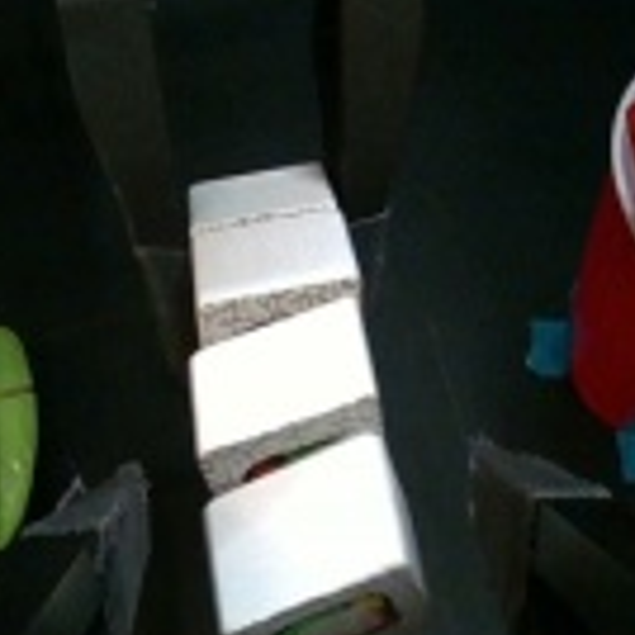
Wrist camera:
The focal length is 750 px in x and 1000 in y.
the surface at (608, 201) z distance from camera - 303 mm.
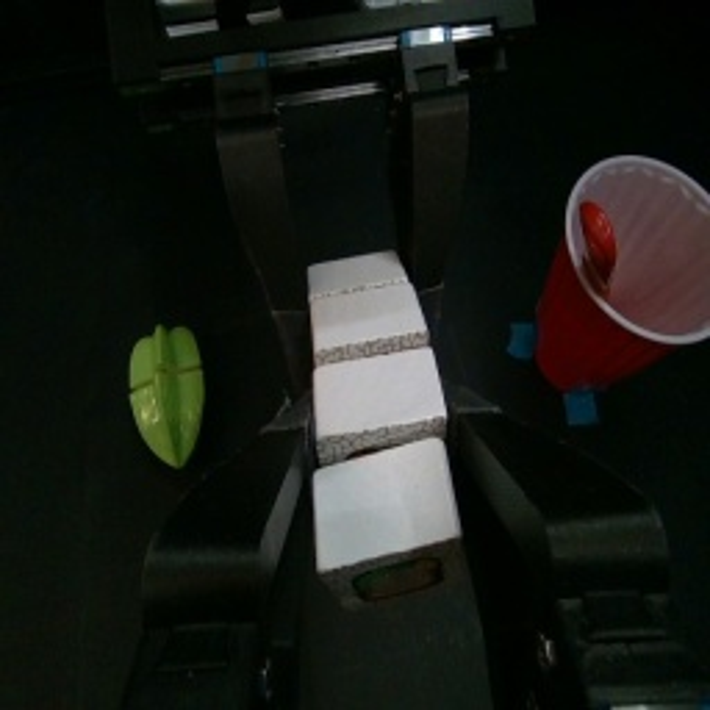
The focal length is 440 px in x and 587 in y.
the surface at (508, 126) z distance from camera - 453 mm.
